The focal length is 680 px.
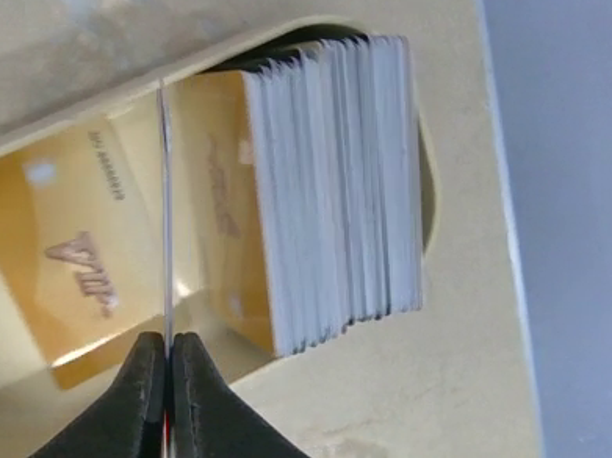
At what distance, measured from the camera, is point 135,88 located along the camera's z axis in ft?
0.732

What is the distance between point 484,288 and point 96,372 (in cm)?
17.9

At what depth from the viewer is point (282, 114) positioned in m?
0.193

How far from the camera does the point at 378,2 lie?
271mm

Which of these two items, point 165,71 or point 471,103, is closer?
point 165,71

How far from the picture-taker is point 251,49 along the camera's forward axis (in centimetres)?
20.8

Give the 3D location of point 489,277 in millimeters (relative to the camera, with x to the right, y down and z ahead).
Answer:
(79, 22, 322)

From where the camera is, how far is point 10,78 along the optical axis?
21.0cm

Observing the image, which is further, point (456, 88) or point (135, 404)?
point (456, 88)

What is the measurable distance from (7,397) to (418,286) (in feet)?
0.482

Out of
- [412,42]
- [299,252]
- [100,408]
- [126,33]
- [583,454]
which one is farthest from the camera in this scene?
[583,454]

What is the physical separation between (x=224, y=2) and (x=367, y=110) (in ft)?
0.239

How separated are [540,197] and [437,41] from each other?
0.096 m

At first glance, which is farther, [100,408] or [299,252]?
[299,252]

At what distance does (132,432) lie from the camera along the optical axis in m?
0.084

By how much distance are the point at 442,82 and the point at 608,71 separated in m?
0.060

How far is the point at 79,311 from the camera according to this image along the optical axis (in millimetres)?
228

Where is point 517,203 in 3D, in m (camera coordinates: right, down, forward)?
(0.097, -0.011, 0.348)

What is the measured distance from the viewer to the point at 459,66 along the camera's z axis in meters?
0.293

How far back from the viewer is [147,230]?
0.769 ft

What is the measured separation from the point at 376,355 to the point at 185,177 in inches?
4.79

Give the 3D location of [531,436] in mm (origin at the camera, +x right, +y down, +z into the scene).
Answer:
(110, 104, 358)

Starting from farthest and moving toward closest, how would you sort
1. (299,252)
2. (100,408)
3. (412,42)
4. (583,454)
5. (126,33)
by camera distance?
(583,454), (412,42), (126,33), (299,252), (100,408)
